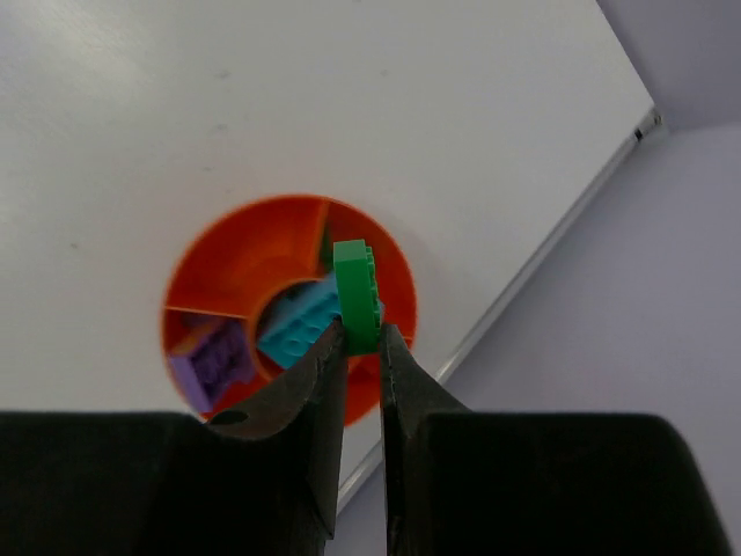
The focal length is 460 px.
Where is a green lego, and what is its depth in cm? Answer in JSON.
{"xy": [353, 263], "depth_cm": 12.7}
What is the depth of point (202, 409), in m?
0.228
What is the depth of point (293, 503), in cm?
6.2
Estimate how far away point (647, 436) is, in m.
0.033
